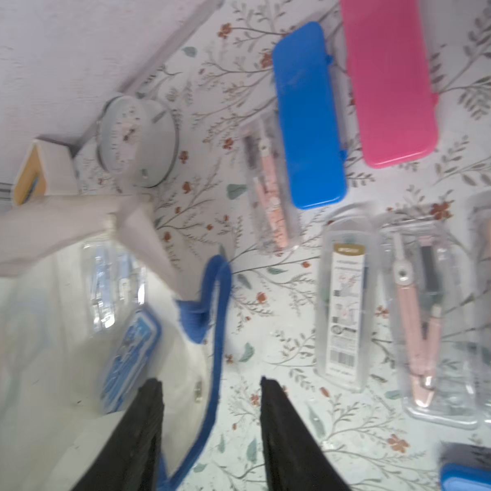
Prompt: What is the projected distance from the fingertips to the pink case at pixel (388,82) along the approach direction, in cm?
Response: 19.1 centimetres

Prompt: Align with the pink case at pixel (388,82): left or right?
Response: Right

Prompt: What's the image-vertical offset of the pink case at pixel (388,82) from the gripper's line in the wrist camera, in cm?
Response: Up 9.7 centimetres

